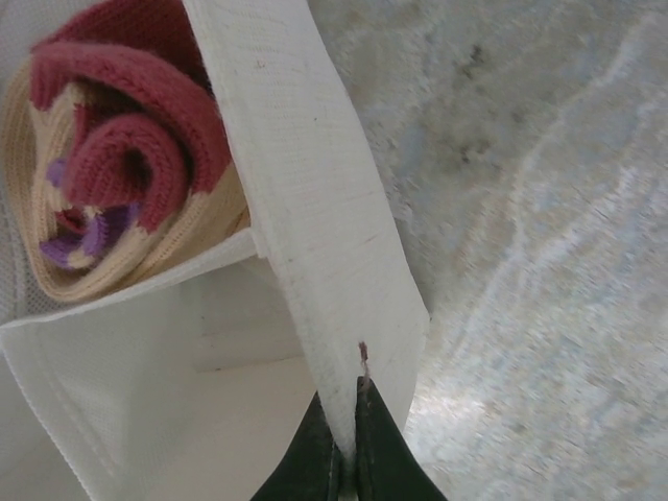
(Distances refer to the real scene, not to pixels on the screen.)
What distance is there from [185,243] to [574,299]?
0.144 meters

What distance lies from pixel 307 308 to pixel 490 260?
0.114 m

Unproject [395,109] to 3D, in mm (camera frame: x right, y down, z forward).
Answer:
(23, -56, 162)

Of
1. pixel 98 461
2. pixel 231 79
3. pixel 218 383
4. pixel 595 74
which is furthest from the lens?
pixel 218 383

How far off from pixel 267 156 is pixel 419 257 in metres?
0.109

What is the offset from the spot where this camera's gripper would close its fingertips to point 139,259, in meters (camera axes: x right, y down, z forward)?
(-0.050, -0.033, 0.003)

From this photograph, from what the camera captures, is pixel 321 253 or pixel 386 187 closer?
pixel 321 253

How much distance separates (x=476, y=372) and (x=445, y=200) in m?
0.074

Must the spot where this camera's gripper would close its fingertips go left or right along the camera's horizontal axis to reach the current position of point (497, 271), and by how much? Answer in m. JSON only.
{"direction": "right", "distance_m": 0.062}

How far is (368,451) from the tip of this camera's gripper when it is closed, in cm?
3.2

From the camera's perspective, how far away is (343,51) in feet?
0.533

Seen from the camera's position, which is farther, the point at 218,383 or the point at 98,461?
the point at 218,383

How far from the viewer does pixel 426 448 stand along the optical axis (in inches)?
7.26

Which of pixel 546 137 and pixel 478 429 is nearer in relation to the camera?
pixel 546 137

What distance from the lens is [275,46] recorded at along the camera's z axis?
8.7 centimetres

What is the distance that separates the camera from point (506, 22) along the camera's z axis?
14.7 cm

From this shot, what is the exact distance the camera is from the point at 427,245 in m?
0.168

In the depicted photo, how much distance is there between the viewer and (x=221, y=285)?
0.578ft

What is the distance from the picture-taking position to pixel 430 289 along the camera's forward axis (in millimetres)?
171

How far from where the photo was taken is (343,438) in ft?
0.227

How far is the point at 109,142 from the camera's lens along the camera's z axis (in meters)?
0.087

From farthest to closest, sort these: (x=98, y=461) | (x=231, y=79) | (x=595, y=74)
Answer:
(x=595, y=74), (x=98, y=461), (x=231, y=79)

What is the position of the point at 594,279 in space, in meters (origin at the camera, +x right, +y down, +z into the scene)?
(0.098, 0.011, 0.155)

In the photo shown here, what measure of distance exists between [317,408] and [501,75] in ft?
0.448

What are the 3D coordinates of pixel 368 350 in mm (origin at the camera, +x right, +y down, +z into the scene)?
(7, 22, 92)

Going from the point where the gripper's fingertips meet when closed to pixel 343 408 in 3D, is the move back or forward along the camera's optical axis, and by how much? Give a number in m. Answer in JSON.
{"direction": "back", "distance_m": 0.023}

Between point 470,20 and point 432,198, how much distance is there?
0.219 ft
